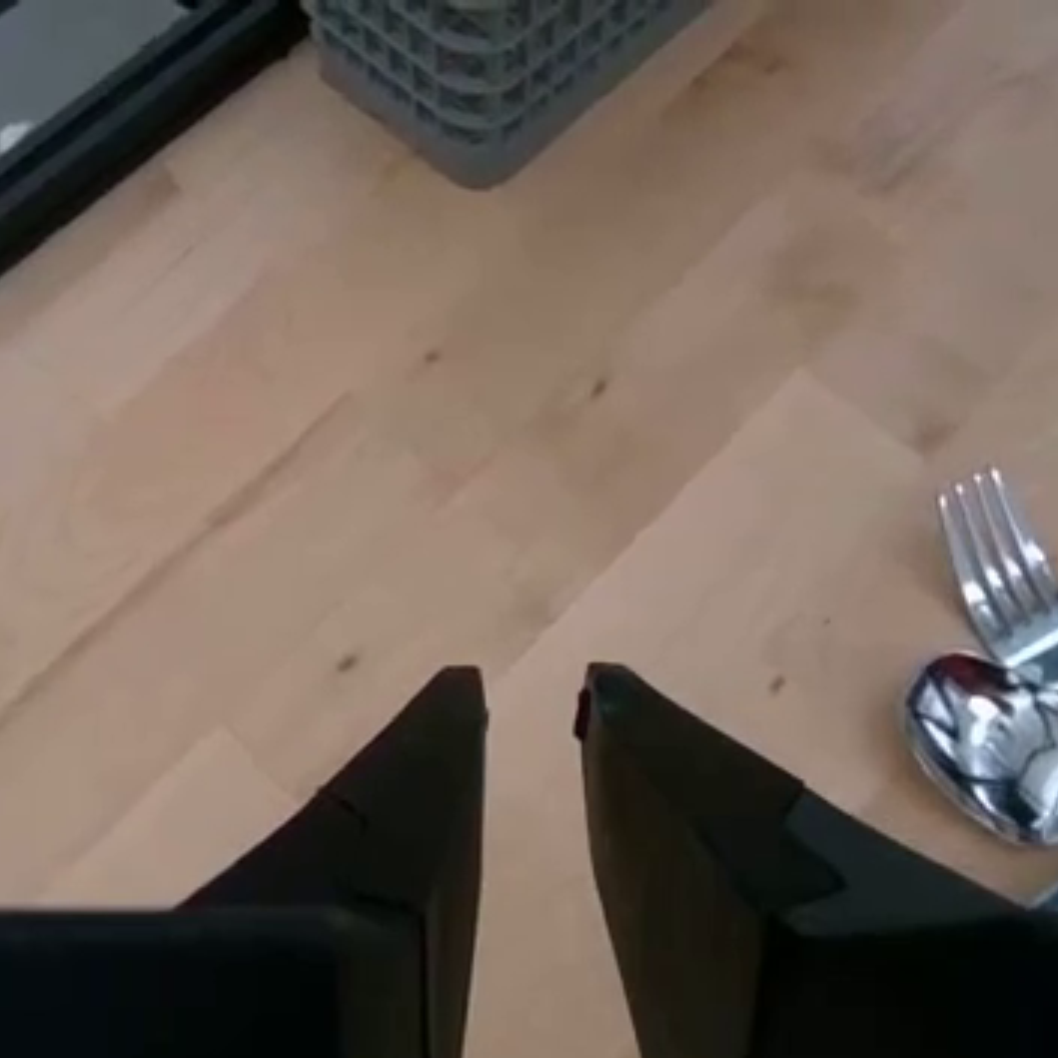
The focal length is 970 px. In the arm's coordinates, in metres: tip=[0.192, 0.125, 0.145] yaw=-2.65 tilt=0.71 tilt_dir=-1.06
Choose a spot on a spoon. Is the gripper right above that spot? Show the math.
Spoon: pixel (1005, 747)
Spot straight below the gripper: (502, 830)
Offset right in the image ≈ 0.123 m
Offset up in the image ≈ 0.017 m
Image right, in the arm's axes = (cos(yaw), sin(yaw)) = (cos(-2.65), sin(-2.65)) = (-0.882, -0.472)
Image up, in the arm's axes = (-sin(yaw), cos(yaw)) = (0.472, -0.882)
Move = offset right × image right + offset up × image up = 0.123 × (-0.882, -0.472) + 0.017 × (0.472, -0.882) = (-0.100, -0.073) m
Goal = tip + move = (0.192, 0.125) + (-0.100, -0.073) = (0.092, 0.052) m
Distance to move = √((-0.100)² + (-0.073)²) = 0.124 m
Lined up (within 0.02 m)? 0.124 ≥ 0.02, so no
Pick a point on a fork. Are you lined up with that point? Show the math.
Fork: pixel (1032, 627)
Spot straight below the gripper: (502, 830)
Offset right in the image ≈ 0.144 m
Offset up in the image ≈ 0.051 m
Image right, in the arm's axes = (cos(yaw), sin(yaw)) = (cos(-2.65), sin(-2.65)) = (-0.882, -0.472)
Image up, in the arm's axes = (-sin(yaw), cos(yaw)) = (0.472, -0.882)
Move = offset right × image right + offset up × image up = 0.144 × (-0.882, -0.472) + 0.051 × (0.472, -0.882) = (-0.103, -0.113) m
Goal = tip + move = (0.192, 0.125) + (-0.103, -0.113) = (0.089, 0.012) m
Distance to move = √((-0.103)² + (-0.113)²) = 0.153 m
Lined up (within 0.02 m)? 0.153 ≥ 0.02, so no
